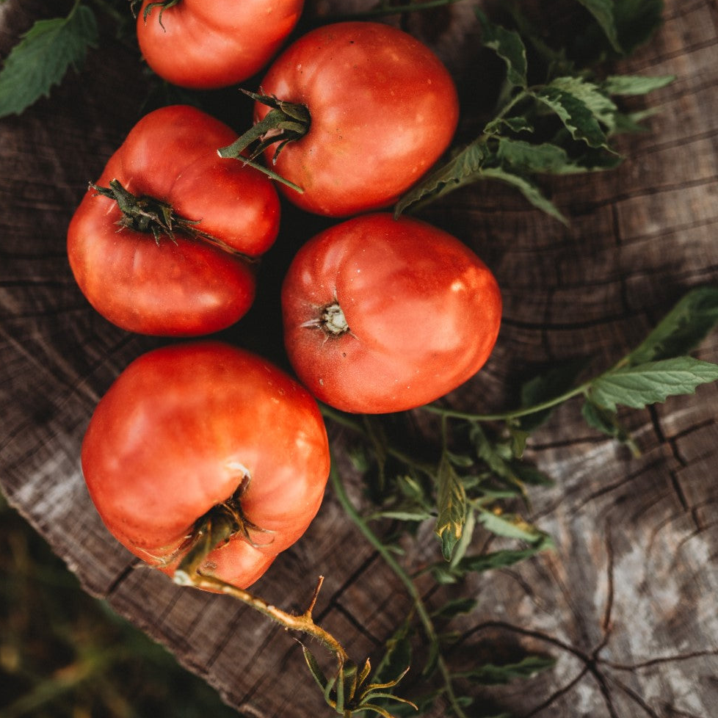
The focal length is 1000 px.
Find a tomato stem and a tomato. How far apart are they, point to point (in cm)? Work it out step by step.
Tomato stem: at (346, 673), depth: about 31.5 cm
Tomato: at (206, 457), depth: about 33.0 cm
Difference across the image: about 8.0 cm
Depth difference = 33.0 - 31.5 = 1.5 cm
Straight-line distance = sqrt(difference across the image^2 + depth difference^2) = sqrt(8.0^2 + 1.5^2) = 8.1 cm
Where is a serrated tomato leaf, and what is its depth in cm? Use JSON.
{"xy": [38, 63], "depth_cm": 39.2}
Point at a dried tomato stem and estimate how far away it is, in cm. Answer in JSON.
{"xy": [268, 608], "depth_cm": 29.8}
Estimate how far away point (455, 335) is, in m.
0.35
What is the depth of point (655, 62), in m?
0.42
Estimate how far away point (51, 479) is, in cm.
40.9
